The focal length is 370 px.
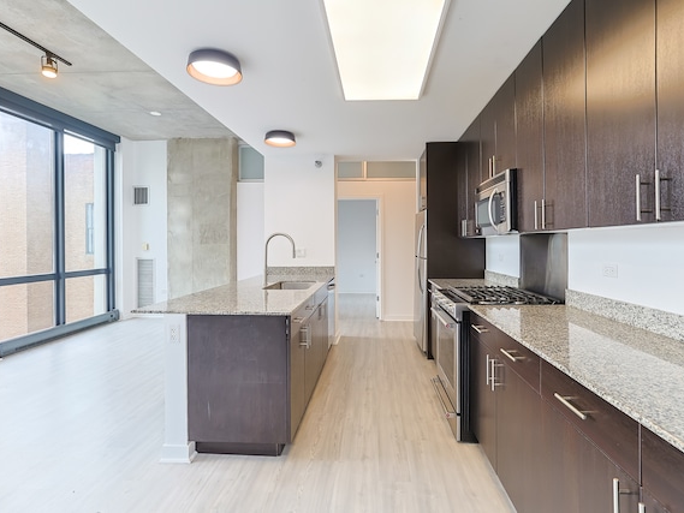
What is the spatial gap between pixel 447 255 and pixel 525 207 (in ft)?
5.95

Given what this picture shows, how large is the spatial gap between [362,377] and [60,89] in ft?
15.4

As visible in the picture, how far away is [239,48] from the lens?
6.87ft

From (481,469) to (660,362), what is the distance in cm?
132

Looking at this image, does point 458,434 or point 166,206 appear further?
point 166,206

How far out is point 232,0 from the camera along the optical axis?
1681 millimetres

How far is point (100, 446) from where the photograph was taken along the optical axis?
238 centimetres

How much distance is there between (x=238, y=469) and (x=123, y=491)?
595 mm

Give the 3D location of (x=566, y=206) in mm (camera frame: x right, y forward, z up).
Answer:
(1063, 1790, 239)

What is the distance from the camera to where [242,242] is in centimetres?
639

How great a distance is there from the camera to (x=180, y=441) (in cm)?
224

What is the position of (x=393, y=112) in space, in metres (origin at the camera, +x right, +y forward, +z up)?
(0.43, 3.17, 1.22)

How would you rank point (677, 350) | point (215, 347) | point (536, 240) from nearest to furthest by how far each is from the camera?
point (677, 350) → point (215, 347) → point (536, 240)

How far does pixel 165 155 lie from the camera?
6.38m

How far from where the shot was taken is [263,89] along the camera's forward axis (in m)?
2.67

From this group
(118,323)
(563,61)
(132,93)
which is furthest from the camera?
(118,323)

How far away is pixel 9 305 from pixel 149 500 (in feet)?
13.1

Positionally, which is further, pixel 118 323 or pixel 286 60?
pixel 118 323

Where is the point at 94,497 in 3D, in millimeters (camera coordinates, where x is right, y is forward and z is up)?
(-1281, 1896, -1248)

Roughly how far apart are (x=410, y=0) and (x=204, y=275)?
5327mm

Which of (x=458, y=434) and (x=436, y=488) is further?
(x=458, y=434)

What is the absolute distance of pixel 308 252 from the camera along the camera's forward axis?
15.5ft

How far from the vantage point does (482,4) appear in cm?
173
